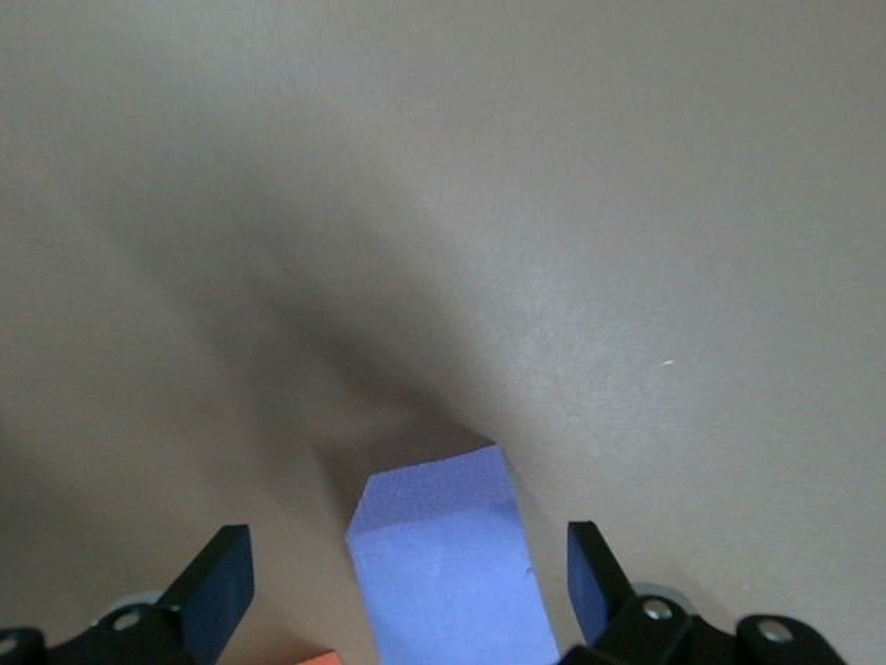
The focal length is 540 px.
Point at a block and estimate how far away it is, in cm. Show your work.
Location: (435, 534)
Opposite edges: (362, 597), (528, 551)
Size in pixels = √((528 − 362)² + (597 − 551)²) = 172 px
True size ≈ 5.7 cm
Distance from the camera = focal length × true size ÷ size in pixels = 540 × 5.7 ÷ 172 = 17.9 cm
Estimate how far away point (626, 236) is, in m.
0.224
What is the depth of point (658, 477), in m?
0.231
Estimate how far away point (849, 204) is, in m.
0.222
